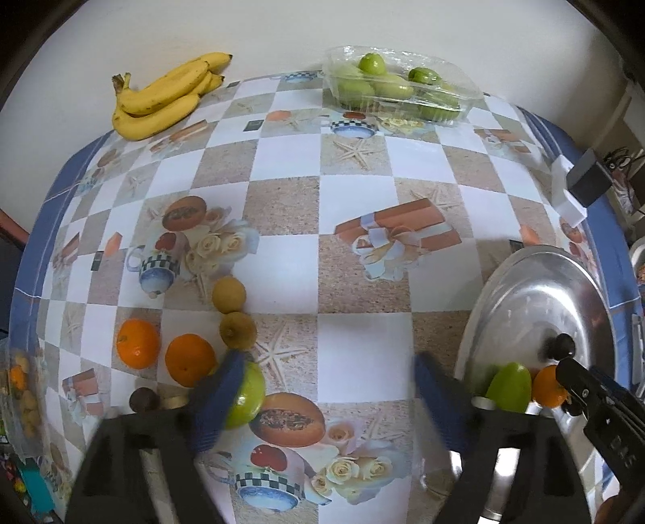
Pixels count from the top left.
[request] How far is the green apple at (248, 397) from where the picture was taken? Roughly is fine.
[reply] 13 centimeters
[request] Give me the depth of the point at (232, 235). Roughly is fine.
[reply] 19 centimeters
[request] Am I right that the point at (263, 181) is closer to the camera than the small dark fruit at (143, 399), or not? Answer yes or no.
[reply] no
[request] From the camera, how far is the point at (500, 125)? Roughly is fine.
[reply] 25 centimeters
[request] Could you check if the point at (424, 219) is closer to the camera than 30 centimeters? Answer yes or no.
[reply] yes
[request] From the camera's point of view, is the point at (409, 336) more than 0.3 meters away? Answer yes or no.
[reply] no
